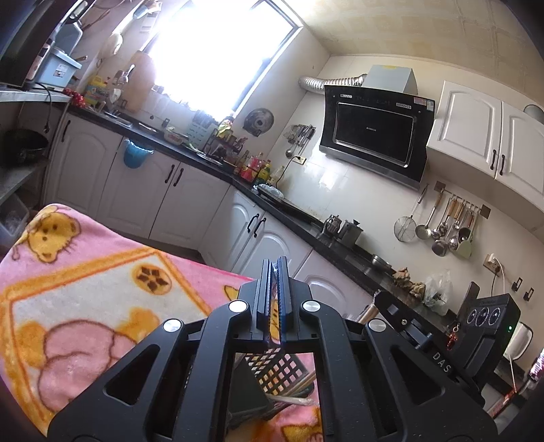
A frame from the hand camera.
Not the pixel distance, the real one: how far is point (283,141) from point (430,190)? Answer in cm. 149.4 centimeters.
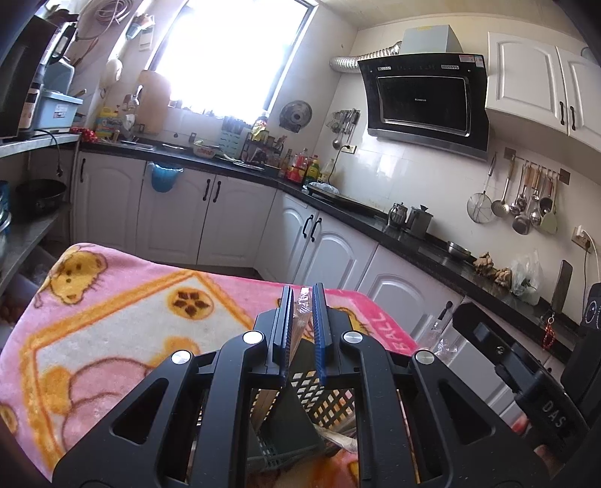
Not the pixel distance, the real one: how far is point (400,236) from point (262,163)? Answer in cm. 117.3 centimeters.
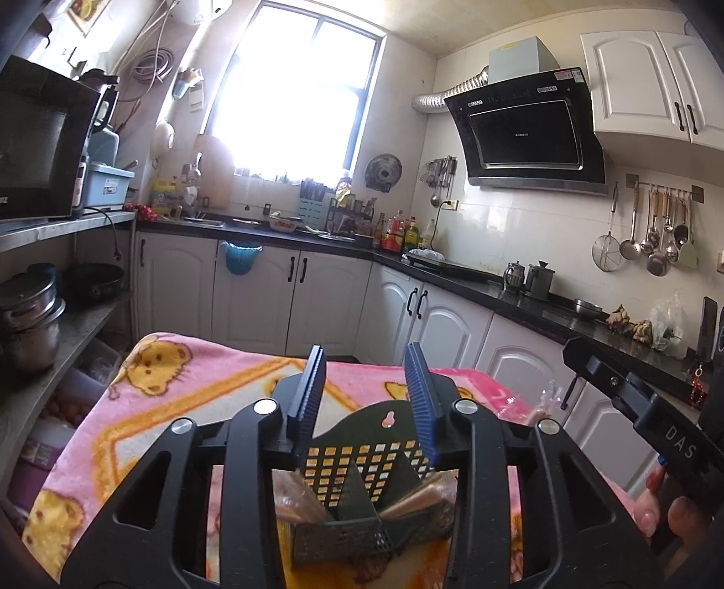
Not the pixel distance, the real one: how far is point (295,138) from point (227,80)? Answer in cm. 71.8 centimeters.
